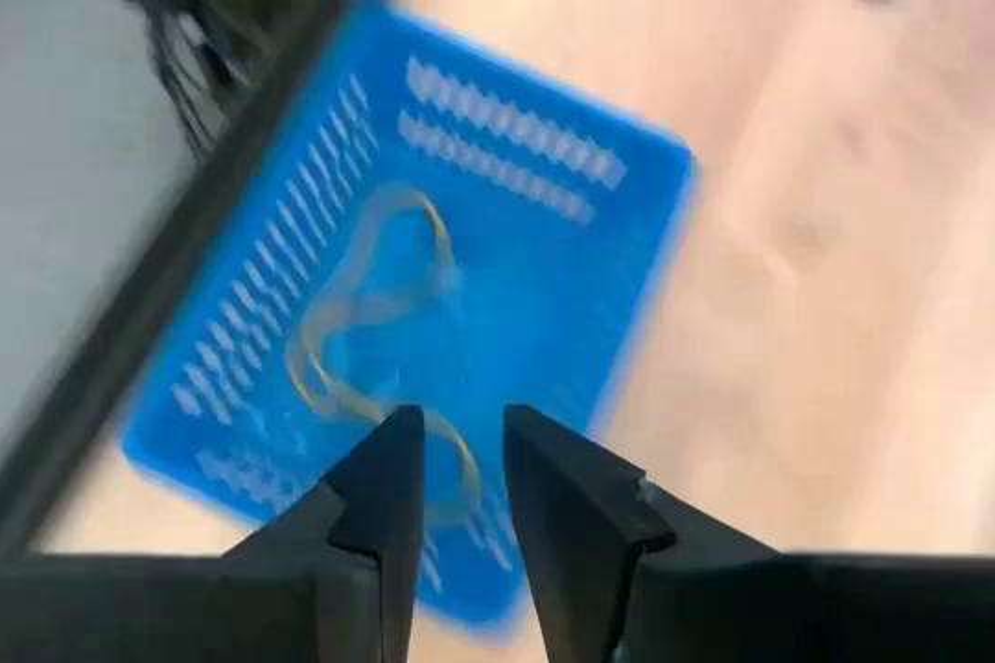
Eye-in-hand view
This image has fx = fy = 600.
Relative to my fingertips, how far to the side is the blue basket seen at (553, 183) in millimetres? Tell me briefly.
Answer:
Roughly 38 mm to the right for the blue basket.
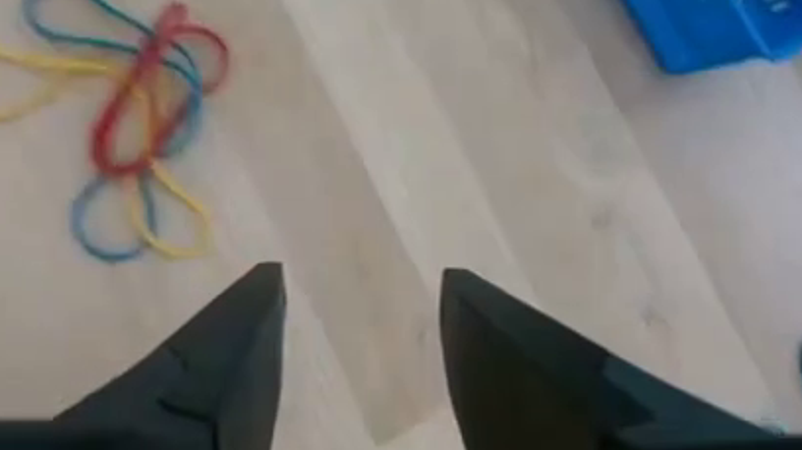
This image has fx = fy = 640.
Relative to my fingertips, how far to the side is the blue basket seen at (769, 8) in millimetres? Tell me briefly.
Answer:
Roughly 245 mm to the right for the blue basket.
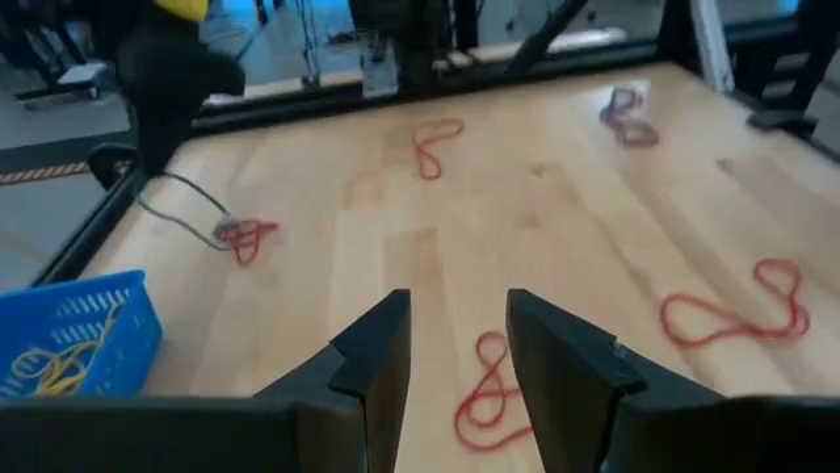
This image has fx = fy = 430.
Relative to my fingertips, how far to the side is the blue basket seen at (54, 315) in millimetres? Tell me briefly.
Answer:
Roughly 288 mm to the left for the blue basket.
